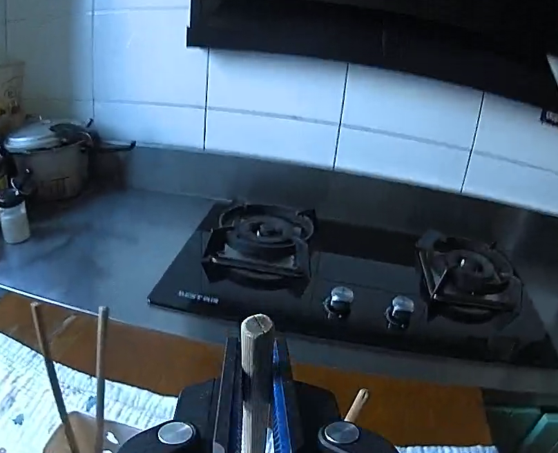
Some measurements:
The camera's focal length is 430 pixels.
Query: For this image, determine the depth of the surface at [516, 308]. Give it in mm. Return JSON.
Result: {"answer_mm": 752}
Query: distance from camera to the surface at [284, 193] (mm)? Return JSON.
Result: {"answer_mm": 1060}
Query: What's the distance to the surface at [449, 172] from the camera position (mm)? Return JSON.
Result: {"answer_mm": 991}
